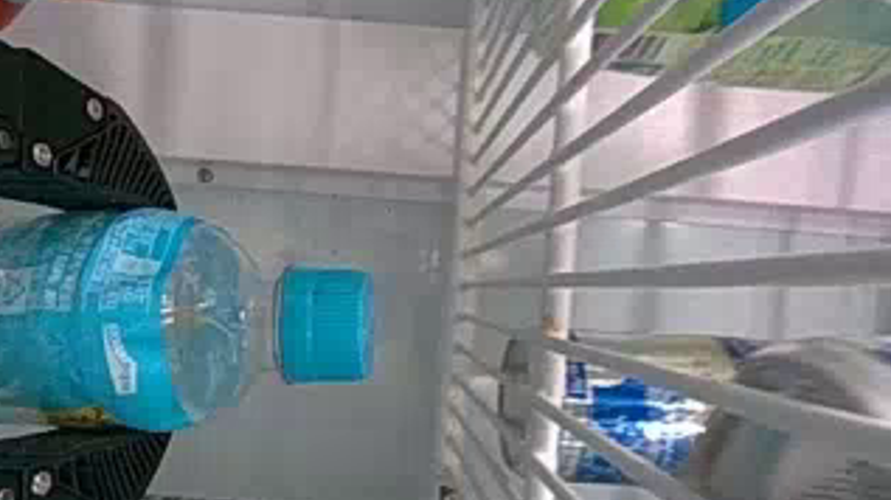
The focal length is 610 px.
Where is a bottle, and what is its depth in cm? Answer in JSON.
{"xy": [96, 318], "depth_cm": 14.9}
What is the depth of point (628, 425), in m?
0.19
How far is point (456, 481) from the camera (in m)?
0.32
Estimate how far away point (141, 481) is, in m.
0.16
